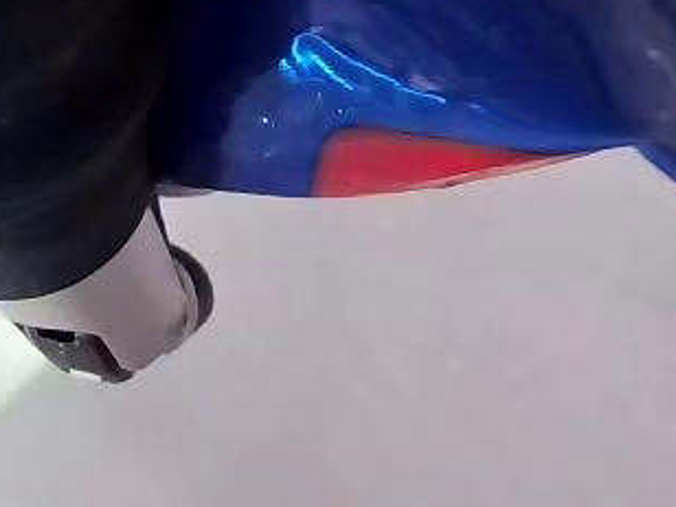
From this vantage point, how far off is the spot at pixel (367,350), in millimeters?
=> Around 725 mm
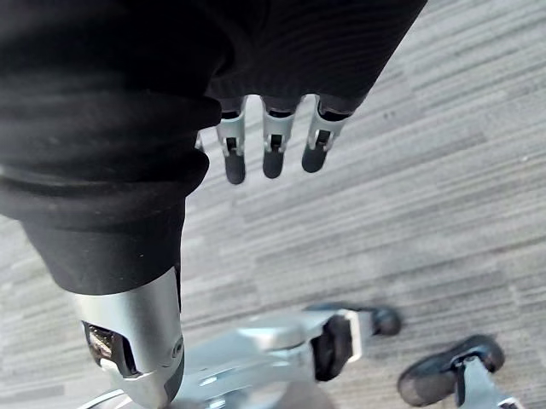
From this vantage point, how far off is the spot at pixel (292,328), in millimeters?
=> Around 314 mm
